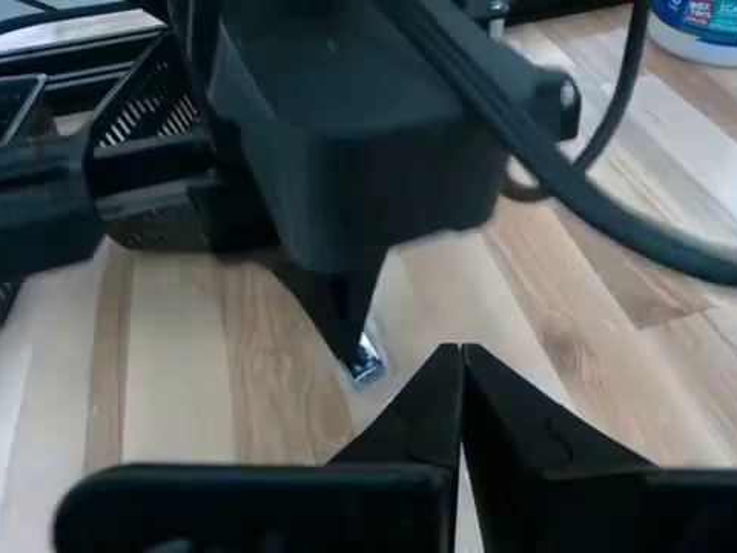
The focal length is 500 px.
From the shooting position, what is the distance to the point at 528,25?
0.397 metres

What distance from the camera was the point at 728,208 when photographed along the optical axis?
250 mm

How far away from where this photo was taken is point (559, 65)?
35.4 centimetres

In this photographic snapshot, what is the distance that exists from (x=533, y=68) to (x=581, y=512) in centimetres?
7.7

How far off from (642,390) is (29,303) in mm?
290

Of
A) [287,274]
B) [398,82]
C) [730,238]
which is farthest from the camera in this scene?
[730,238]

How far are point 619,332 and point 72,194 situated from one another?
0.674 ft

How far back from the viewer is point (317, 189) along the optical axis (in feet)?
0.288

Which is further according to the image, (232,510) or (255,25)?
(255,25)

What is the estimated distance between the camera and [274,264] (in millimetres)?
163

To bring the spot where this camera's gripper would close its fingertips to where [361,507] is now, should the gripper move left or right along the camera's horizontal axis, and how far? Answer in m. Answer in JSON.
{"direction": "left", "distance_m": 0.021}

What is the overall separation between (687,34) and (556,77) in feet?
1.094

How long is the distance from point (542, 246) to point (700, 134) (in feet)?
0.469

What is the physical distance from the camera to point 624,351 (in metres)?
0.206

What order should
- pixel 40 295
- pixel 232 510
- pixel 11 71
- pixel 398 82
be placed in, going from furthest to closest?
pixel 11 71
pixel 40 295
pixel 398 82
pixel 232 510

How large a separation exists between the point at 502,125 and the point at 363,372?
145 mm

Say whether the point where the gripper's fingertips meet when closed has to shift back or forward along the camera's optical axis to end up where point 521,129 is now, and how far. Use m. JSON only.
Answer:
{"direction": "back", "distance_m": 0.024}

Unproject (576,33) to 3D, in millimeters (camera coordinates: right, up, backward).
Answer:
(166, 194, -383)

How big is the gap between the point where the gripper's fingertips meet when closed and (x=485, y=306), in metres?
0.126

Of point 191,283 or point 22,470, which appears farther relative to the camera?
point 191,283

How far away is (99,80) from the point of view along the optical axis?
0.365 metres

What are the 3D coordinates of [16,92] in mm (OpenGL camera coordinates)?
(-212, 111, -321)

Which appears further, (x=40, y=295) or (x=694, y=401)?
(x=40, y=295)

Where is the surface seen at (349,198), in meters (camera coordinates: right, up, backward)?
(-0.003, 0.014, -0.089)

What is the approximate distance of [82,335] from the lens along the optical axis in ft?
0.805

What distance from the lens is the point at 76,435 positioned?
0.699ft

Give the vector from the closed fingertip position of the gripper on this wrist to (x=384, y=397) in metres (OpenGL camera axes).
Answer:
(-0.013, -0.031, -0.099)
